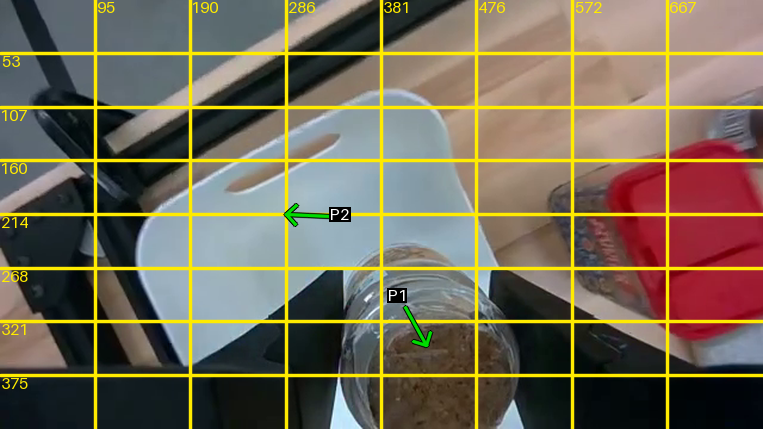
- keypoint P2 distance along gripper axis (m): 0.12
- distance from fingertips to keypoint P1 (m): 0.04
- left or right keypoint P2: left
